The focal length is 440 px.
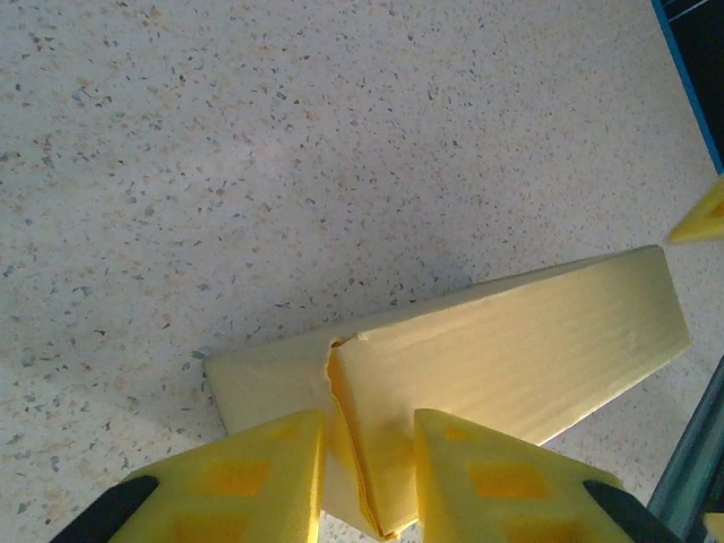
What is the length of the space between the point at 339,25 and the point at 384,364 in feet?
0.684

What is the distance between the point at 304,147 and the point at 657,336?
164 mm

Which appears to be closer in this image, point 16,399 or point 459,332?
point 459,332

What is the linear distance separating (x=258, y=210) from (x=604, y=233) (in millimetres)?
282

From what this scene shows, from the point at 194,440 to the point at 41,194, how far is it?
103 millimetres

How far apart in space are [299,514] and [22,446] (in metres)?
0.124

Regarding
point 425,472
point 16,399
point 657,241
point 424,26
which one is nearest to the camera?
point 425,472

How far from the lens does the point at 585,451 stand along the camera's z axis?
0.287 metres

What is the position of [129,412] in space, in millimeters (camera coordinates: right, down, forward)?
(-82, 50, 154)

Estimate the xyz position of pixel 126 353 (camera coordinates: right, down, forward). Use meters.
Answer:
(-0.084, 0.030, 0.157)

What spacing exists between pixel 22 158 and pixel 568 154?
336mm

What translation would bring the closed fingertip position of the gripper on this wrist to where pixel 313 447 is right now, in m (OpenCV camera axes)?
(-0.009, -0.004, -0.018)

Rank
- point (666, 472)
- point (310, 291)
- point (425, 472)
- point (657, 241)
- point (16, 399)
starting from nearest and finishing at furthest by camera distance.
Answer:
point (425, 472), point (16, 399), point (310, 291), point (666, 472), point (657, 241)

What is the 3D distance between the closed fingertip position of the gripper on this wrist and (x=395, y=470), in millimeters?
9

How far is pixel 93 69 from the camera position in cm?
16.6

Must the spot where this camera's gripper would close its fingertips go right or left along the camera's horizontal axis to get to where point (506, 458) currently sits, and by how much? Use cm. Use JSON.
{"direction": "right", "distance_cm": 2.2}

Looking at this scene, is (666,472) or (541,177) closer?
(541,177)

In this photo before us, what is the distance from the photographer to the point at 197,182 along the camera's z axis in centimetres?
18.0

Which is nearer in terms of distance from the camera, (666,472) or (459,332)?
(459,332)

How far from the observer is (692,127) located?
1.590ft

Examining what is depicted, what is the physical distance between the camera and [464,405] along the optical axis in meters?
0.101

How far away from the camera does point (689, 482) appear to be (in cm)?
35.2

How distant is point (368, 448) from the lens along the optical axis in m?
0.087

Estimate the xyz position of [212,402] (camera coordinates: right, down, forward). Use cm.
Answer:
(-5.8, 5.1, 16.9)

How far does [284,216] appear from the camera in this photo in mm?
199

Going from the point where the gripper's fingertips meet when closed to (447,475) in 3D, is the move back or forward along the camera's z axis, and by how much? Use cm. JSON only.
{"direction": "back", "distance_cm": 2.9}

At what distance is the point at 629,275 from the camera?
14.7 cm
